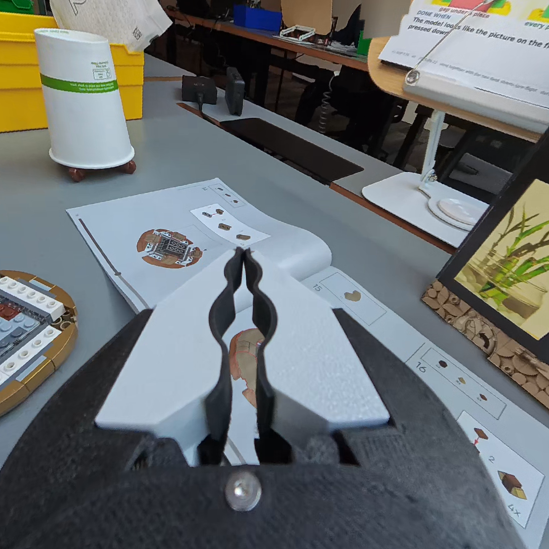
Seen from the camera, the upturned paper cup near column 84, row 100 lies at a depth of 28 centimetres.
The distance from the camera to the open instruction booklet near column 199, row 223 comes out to 31 centimetres.
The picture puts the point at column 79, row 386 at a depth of 7 centimetres.
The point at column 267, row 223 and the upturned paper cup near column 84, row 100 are 21 centimetres apart.
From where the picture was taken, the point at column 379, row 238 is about 35 centimetres away.
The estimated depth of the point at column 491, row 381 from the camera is 23 centimetres.
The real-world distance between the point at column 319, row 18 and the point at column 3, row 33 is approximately 185 centimetres.
